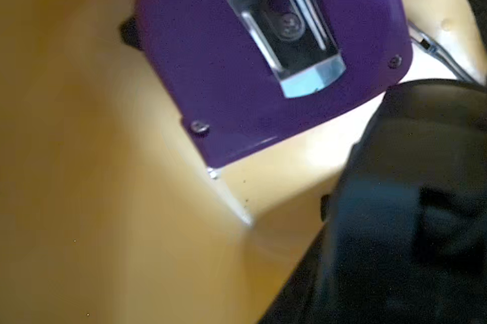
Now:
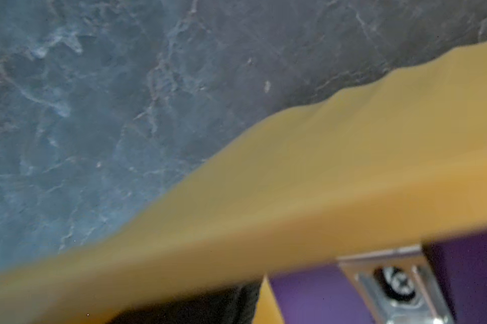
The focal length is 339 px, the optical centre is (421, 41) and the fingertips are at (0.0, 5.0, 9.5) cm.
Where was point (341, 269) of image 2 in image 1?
[230, 6]
